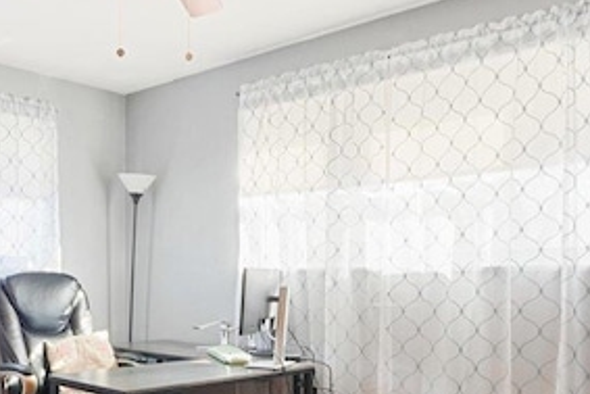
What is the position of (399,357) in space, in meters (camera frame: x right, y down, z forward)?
(0.47, 0.75, 3.08)

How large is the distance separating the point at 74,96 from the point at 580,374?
3222 mm

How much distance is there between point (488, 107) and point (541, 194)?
1.44 ft

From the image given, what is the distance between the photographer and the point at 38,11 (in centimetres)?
309

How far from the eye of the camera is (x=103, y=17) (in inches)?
126

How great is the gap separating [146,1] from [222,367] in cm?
171

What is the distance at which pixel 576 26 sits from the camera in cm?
290

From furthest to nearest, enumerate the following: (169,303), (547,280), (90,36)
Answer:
(169,303)
(90,36)
(547,280)

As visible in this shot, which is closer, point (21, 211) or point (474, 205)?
point (474, 205)

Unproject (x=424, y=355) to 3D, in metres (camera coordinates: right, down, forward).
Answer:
(0.57, 0.73, 3.04)

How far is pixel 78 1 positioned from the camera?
3.01 metres

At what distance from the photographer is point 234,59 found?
3939mm

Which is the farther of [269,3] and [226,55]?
[226,55]

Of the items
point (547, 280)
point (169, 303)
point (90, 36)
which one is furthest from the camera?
point (169, 303)

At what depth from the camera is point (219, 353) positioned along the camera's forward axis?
2.96 metres

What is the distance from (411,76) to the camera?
326cm

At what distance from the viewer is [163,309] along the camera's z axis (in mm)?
4110

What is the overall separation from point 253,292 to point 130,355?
2.57ft

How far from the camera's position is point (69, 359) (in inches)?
122

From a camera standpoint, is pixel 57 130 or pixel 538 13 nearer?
pixel 538 13

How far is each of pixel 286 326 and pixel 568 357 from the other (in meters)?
1.18

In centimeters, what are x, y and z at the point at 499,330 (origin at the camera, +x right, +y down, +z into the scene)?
(83, 57, 289)

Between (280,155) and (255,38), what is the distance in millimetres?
627
